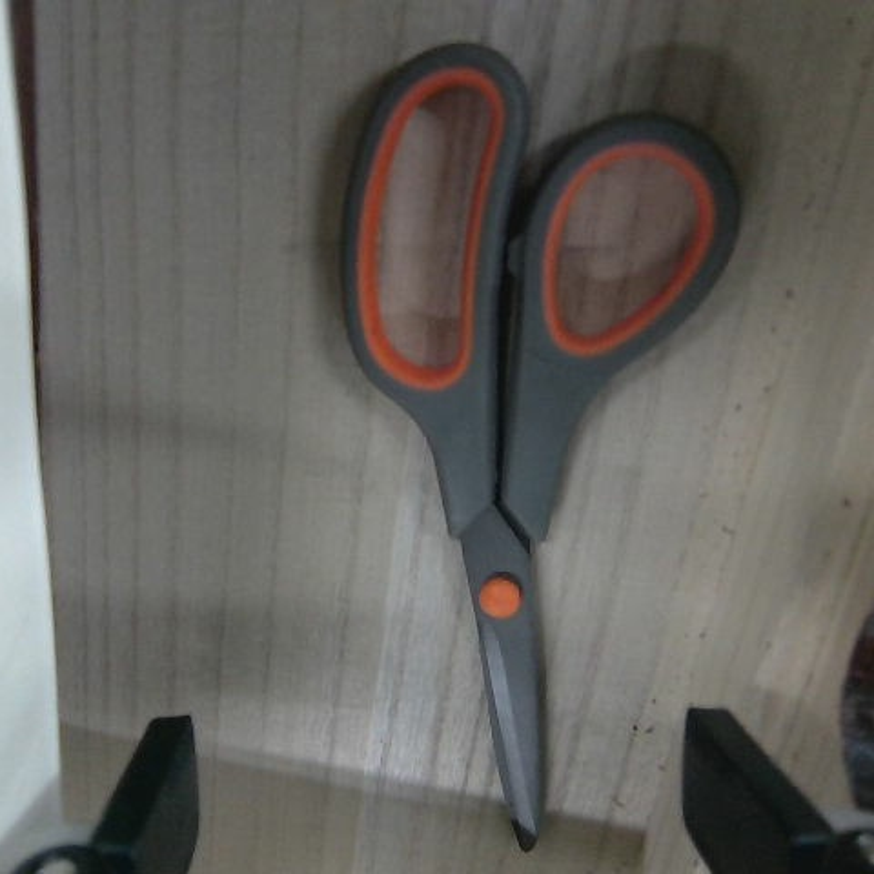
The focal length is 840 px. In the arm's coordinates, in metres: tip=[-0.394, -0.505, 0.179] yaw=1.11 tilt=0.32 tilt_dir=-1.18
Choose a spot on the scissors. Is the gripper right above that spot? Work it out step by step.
Scissors: pixel (490, 490)
Going straight down, the gripper lands at: (466, 593)
Gap right in the picture ≈ 0.005 m
Gap up in the picture ≈ 0.028 m
Picture right, in the arm's axes = (cos(yaw), sin(yaw)) = (cos(1.11), sin(1.11)) = (0.445, 0.896)
Picture up, in the arm's axes = (-sin(yaw), cos(yaw)) = (-0.896, 0.445)
Move = gap right · picture right + gap up · picture up = 0.005 · (0.445, 0.896) + 0.028 · (-0.896, 0.445) = (-0.023, 0.017) m
Goal = tip + move = (-0.394, -0.505) + (-0.023, 0.017) = (-0.417, -0.488) m
Length of the move = √((-0.023)² + 0.017²) = 0.029 m
Lined up (within 0.02 m)? 0.029 ≥ 0.02, so no
